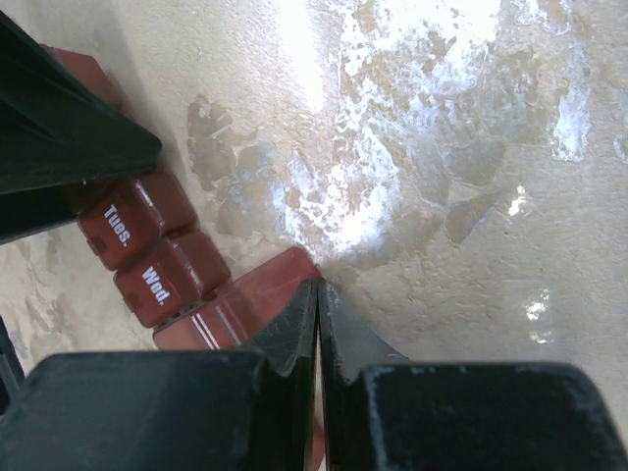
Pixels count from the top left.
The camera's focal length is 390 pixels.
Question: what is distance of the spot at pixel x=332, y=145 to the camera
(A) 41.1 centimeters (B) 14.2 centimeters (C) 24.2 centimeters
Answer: B

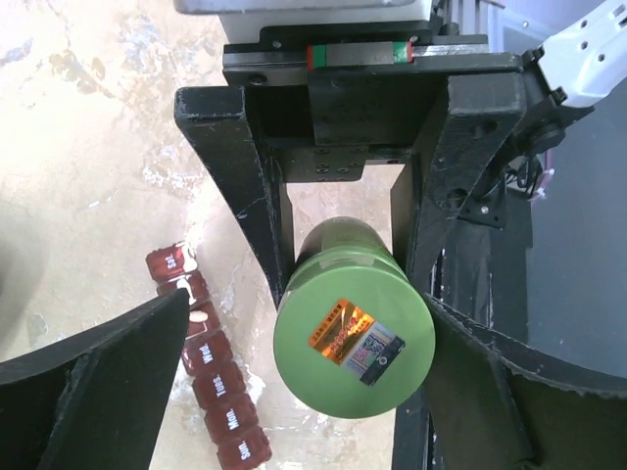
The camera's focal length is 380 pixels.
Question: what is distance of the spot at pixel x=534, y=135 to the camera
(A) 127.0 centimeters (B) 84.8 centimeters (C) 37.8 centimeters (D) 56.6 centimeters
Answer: C

